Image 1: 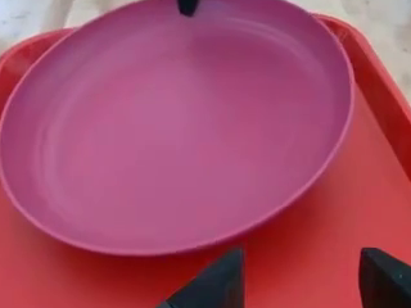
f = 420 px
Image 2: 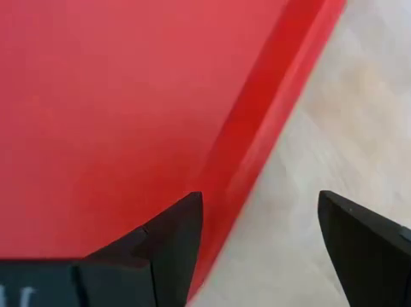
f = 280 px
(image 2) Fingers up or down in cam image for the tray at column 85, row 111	up
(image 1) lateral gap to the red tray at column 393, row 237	right: 8 centimeters
